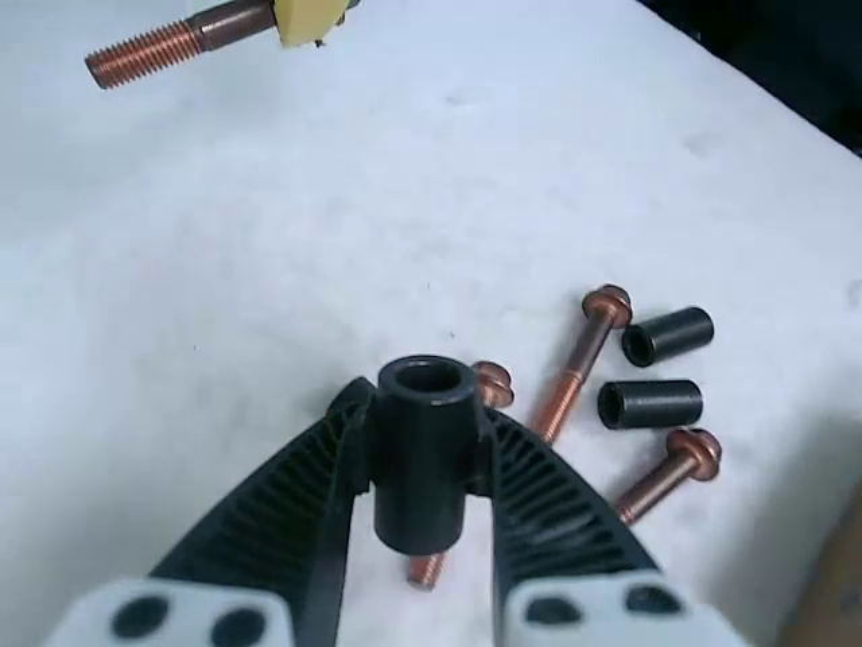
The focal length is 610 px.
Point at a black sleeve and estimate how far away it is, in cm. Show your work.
Pixel: (423, 465)
Edges: (428, 356), (428, 554)
Size in the image = 554 − 356 = 198 px
True size ≈ 4.2 cm
Distance = focal length × true size ÷ size in the image = 610 × 4.2 ÷ 198 = 12.9 cm
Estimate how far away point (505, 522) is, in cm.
9.4
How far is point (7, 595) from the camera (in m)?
0.156
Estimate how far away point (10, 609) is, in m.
0.154
